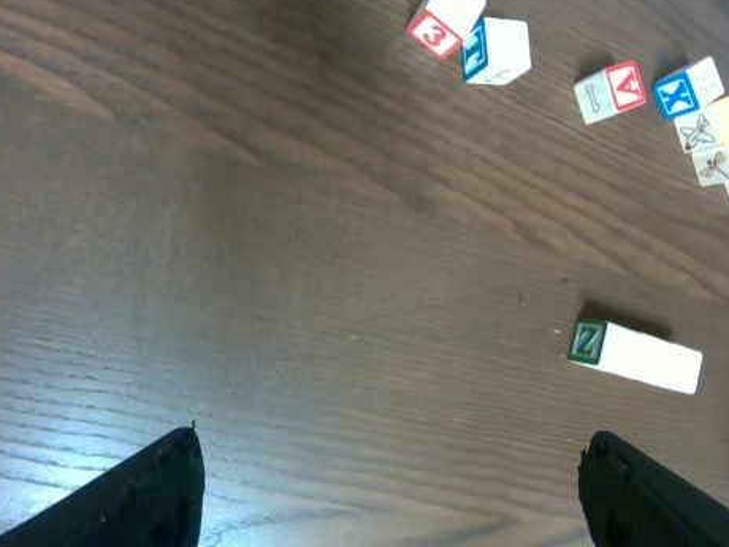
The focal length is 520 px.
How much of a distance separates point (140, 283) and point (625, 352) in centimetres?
29.1

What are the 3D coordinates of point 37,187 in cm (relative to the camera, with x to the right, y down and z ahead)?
(-15.4, -4.0, 25.1)

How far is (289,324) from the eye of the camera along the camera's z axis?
0.287 metres

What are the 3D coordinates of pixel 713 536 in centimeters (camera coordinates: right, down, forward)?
(4.1, 3.1, 5.7)

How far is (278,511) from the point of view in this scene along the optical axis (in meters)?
0.283

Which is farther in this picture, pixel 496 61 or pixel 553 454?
pixel 553 454

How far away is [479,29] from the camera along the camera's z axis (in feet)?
0.985

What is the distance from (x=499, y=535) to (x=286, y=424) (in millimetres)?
163

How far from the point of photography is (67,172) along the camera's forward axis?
0.837 feet

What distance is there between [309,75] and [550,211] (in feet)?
0.589

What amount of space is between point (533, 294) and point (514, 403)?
73 millimetres

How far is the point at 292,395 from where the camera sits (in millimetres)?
286

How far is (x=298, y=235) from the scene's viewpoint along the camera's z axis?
290 mm

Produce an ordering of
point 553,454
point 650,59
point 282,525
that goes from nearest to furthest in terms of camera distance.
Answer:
1. point 282,525
2. point 553,454
3. point 650,59

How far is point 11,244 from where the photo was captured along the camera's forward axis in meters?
0.247

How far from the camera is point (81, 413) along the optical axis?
25.4cm

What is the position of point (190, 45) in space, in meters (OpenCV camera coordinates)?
(-0.090, -0.120, 0.274)

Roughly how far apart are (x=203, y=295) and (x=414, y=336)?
12.3 centimetres

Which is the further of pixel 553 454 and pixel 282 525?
pixel 553 454

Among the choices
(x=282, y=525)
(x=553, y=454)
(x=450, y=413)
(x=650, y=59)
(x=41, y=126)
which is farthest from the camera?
(x=650, y=59)

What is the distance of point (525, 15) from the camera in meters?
0.340

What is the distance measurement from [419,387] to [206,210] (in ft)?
0.519

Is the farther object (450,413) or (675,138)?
(675,138)
